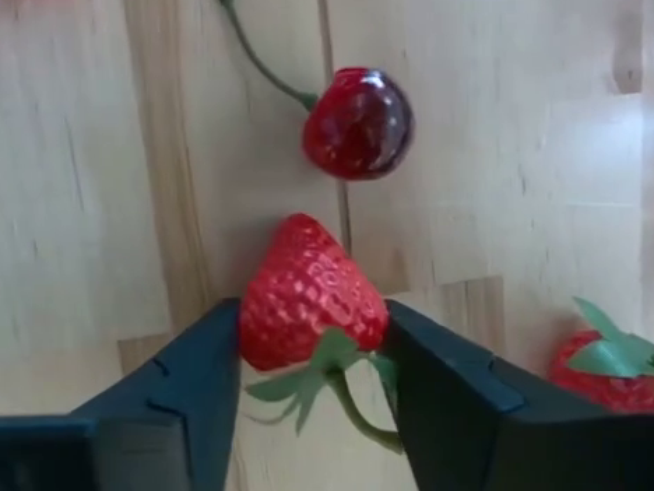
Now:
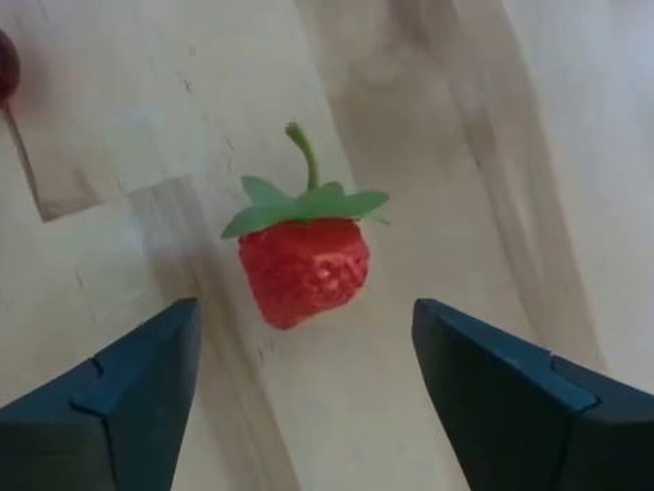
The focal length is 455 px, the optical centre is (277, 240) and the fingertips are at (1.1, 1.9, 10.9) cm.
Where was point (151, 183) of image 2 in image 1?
[464, 279]
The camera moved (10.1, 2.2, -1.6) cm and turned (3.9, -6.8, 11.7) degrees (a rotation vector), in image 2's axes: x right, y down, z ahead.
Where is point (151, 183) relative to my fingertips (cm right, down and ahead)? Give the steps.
In image 1: (464, 279)
Lens distortion: small
Corrected for the turn = (464, 279) rotated by (-3.9, 6.8, -11.7) degrees = (539, 266)
Parallax in x = 539 - 151 = 388 px
Pixels from centre = 539 - 277 = 262 px
Depth = (focal length * move right - pixels from centre * move ahead) / parallax = (455 * 10.1 - 262 * (-1.6)) / 388 = (4595.5 - (-419.2)) / 388 = 5014.7 / 388 = 12.9 cm
Right of the camera = (x - centre x) * depth / focal length = (151 - 277) * 12.9 / 455 = -3.6 cm
Down from the camera = (y - centre y) * depth / focal length = (183 - 240) * 12.9 / 455 = -1.6 cm
Offset = (right, down, depth) - fingertips = (-3.6, -1.6, 12.9) - (1.1, 1.9, 10.9) = (-4.7, -3.5, 2.0) cm
Would closing now pinch that exact spot? no
